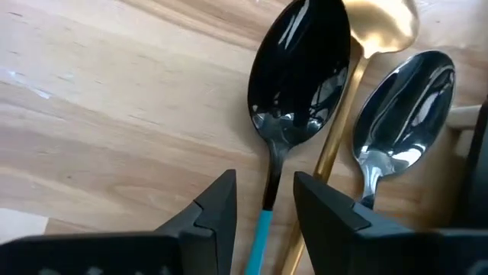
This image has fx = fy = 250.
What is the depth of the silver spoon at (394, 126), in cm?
11.4
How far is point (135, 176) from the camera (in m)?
0.11
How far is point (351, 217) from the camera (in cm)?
6.6
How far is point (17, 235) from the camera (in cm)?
10.8
